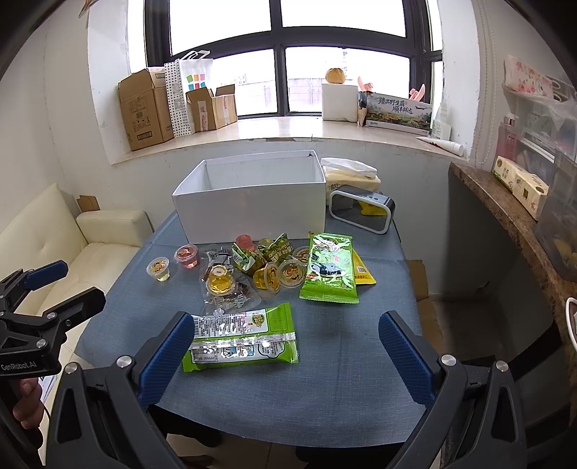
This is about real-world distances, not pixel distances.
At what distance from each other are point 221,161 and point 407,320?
537 mm

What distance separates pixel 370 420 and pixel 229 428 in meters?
0.162

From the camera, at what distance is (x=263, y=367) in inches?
9.86

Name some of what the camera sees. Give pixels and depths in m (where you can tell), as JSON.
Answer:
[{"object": "open white box", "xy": [252, 202], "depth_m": 0.382}, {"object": "long green packet", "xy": [242, 339], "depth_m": 0.254}, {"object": "grey speaker", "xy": [362, 213], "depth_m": 0.496}, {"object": "stone counter", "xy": [505, 217]}, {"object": "tissue pack", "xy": [352, 173], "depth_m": 0.466}]

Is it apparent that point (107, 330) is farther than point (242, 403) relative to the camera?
Yes

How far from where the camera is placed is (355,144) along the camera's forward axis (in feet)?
1.902

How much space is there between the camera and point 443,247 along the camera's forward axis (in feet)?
2.431

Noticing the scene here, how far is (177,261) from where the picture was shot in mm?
407

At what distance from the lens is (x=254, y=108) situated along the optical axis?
1.042 metres

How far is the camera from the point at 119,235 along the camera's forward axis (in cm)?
87.4

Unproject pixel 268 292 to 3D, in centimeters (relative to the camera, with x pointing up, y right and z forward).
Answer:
(-6.7, -2.4, 34.1)

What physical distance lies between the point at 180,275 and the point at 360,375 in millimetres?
338

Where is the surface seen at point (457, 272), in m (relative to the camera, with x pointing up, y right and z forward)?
(-0.108, 0.812, 0.807)

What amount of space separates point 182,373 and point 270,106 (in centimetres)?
122.4

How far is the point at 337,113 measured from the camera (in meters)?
0.826

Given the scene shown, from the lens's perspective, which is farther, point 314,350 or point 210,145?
point 210,145

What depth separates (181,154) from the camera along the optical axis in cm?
68.0

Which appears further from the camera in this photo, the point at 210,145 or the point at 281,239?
the point at 210,145
